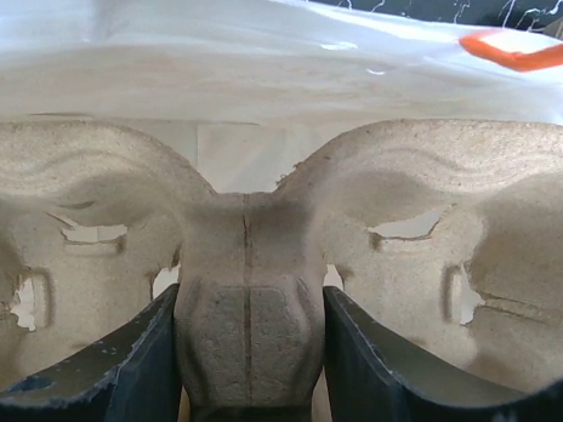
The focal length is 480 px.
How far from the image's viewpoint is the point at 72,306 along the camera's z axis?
15.1cm

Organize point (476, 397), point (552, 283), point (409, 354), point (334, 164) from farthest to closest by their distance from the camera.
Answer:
point (552, 283), point (334, 164), point (409, 354), point (476, 397)

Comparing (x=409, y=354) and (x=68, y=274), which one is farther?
(x=68, y=274)

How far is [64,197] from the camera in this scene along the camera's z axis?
0.117 m

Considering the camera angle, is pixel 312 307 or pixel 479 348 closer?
pixel 312 307

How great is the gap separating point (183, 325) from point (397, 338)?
49 mm

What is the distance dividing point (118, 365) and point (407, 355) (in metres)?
0.054

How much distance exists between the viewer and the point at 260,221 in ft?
0.373

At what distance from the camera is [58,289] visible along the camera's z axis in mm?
151

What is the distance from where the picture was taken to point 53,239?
149mm

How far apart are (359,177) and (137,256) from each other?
0.076m

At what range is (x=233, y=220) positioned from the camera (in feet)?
0.373

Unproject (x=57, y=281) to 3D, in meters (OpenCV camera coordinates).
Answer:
(-0.073, 0.023, 0.150)

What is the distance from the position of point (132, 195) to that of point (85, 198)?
12 mm

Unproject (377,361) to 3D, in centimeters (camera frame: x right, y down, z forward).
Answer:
(1.8, 2.8, 8.6)

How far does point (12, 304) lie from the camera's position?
5.71 inches

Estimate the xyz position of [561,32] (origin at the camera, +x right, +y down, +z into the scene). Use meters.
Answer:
(0.219, -0.140, 0.387)

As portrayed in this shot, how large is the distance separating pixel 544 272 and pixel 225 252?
95mm

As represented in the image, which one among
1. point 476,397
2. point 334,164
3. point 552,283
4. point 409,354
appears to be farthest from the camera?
point 552,283

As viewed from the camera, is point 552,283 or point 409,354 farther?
point 552,283

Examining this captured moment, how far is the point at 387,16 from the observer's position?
1.244 feet

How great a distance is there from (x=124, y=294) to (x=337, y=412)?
0.078 m

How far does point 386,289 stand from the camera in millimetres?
158
